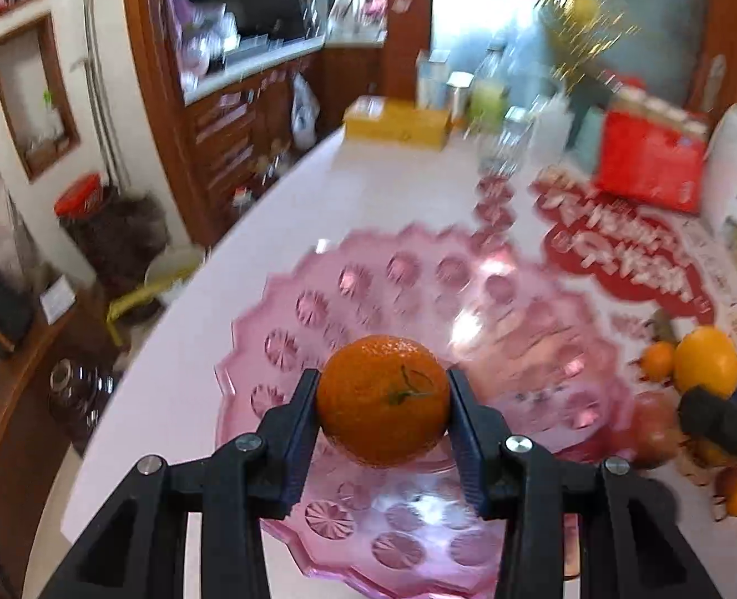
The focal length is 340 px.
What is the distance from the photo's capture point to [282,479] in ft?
0.229

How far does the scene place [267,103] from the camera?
141.6cm

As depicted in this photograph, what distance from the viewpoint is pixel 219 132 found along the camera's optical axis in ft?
3.884

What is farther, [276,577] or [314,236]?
[314,236]

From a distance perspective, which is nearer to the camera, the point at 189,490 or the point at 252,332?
the point at 189,490

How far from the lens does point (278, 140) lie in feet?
5.247

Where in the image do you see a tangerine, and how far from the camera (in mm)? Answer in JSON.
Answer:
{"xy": [383, 398], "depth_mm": 92}

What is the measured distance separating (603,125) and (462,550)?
634 mm

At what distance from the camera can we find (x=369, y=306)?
0.284 metres

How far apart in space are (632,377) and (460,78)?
573 millimetres

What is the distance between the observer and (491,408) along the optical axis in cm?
9.1

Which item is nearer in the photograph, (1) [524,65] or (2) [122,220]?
(1) [524,65]

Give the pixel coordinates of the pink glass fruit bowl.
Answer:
(358, 306)

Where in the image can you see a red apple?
(658,428)

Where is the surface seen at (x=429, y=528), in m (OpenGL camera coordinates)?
(0.036, -0.138, -0.170)

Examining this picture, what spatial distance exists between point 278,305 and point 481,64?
58.8 cm

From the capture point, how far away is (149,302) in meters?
1.108

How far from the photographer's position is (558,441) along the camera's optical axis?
0.196 meters

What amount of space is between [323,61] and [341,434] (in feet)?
7.496

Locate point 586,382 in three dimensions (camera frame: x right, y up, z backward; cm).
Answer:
(15.8, -6.1, -20.6)
